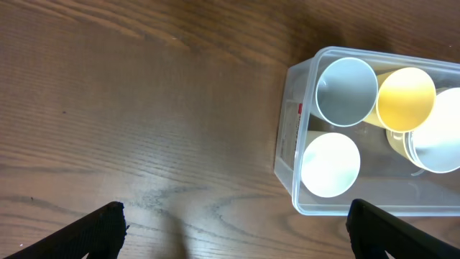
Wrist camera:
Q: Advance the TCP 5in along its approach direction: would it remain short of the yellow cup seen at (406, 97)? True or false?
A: true
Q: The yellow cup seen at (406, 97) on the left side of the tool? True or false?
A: false
